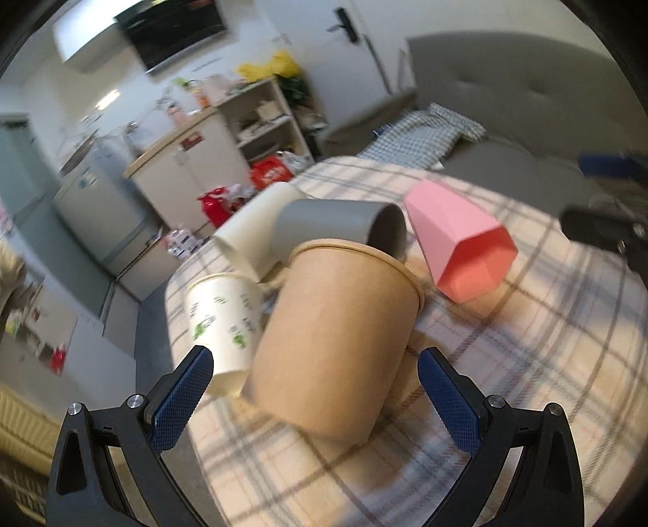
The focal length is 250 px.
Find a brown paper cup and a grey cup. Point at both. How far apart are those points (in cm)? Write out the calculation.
Brown paper cup: at (334, 341), depth ≈ 10.4 cm
Grey cup: at (340, 220), depth ≈ 17.2 cm
Difference in the image plane ≈ 6.8 cm
Depth difference = 17.2 - 10.4 = 6.8 cm
Straight-line distance = √(difference in the image plane² + depth difference²) = √(6.8² + 6.8²) = 9.6 cm
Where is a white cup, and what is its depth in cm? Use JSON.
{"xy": [223, 304], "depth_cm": 17.4}
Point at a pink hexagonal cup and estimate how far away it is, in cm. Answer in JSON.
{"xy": [469, 251], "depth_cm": 13.4}
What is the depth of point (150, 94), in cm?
122.2
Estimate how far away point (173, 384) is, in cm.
7.3
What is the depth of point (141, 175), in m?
1.258
